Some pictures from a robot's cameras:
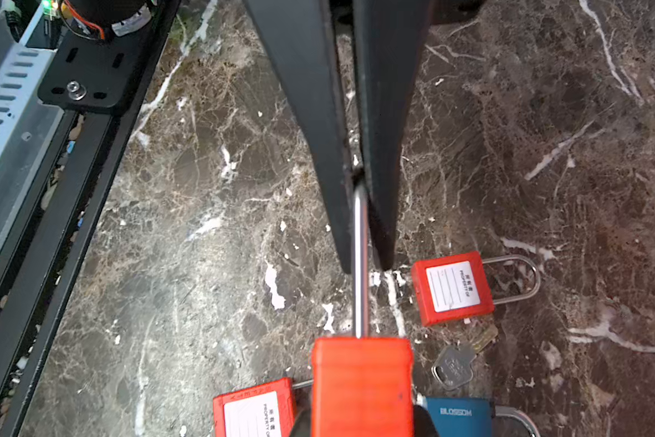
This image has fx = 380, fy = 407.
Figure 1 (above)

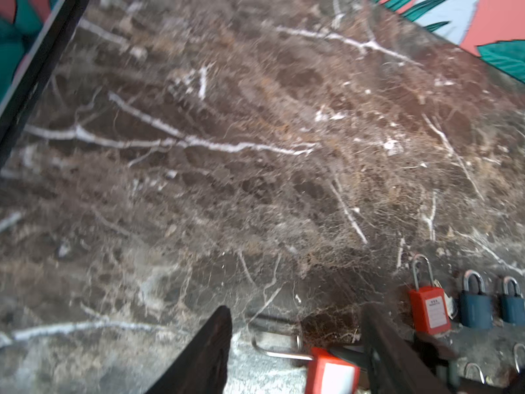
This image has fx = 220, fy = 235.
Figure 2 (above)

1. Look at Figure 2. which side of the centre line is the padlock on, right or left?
right
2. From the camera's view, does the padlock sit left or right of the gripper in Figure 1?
right
